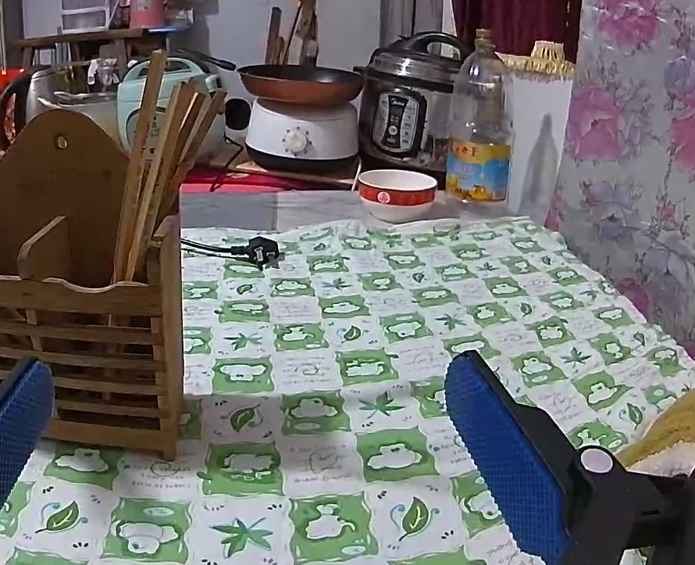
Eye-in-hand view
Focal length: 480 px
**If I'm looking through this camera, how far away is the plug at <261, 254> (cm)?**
52.0 centimeters

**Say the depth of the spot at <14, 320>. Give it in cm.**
21.1 centimeters

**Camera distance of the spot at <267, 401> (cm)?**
32.2 centimeters

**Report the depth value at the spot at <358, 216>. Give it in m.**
0.716 meters

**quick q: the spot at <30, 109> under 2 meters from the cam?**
Yes

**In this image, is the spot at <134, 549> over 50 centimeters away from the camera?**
No

